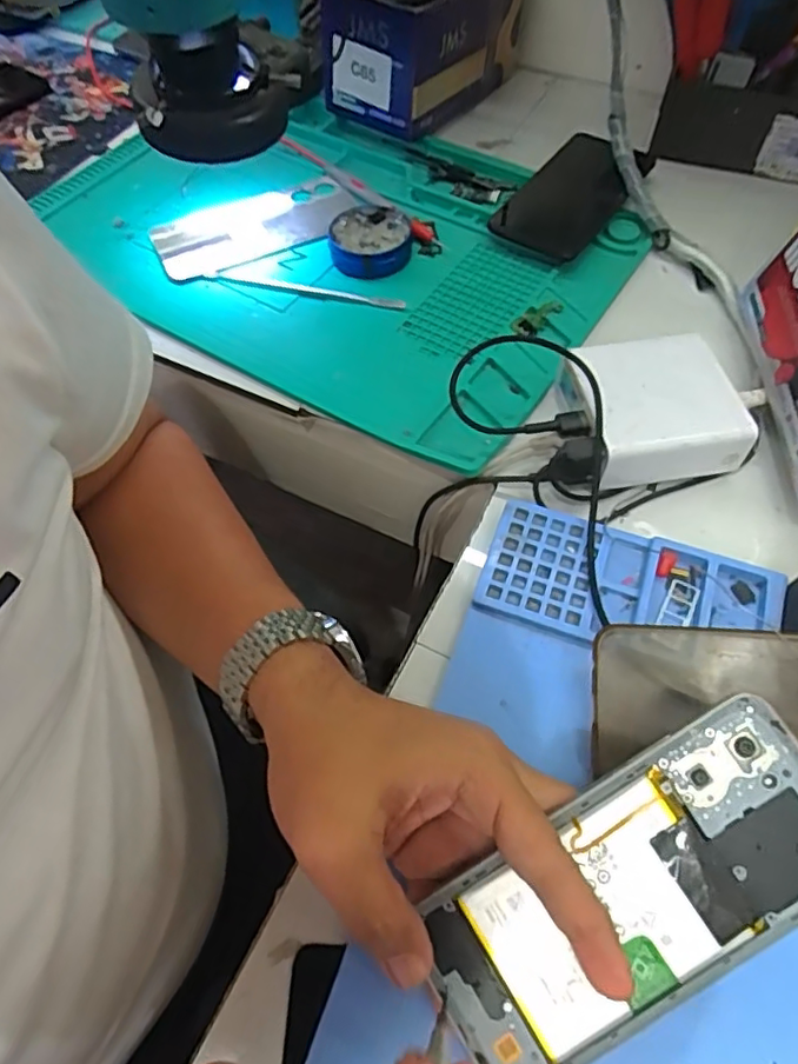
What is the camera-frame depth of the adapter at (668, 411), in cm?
40.3
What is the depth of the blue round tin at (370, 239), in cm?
50.9
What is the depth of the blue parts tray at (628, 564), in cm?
35.5
